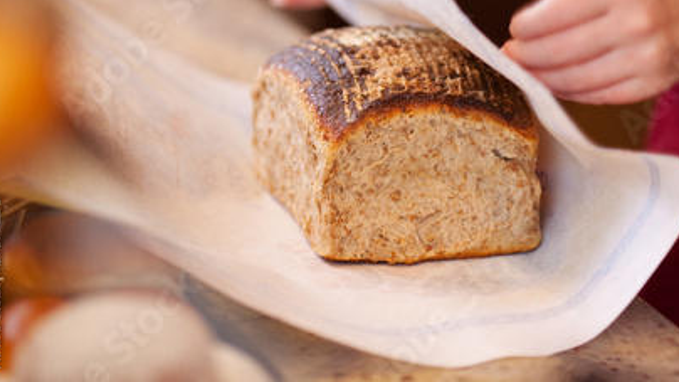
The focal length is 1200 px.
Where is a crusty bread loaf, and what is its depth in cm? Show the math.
Pixel: (395, 148)
Edge pixels: (254, 91), (536, 199)
Span in pixels = √((536 − 254)² + (199 − 91)²) = 302 px
Actual span ≈ 15.5 cm
Distance from the camera = focal length × actual span / span in pixels = 1200 × 15.5 / 302 = 61.6 cm
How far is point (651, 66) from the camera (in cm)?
53.5
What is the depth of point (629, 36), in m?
0.532
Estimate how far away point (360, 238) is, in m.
0.609
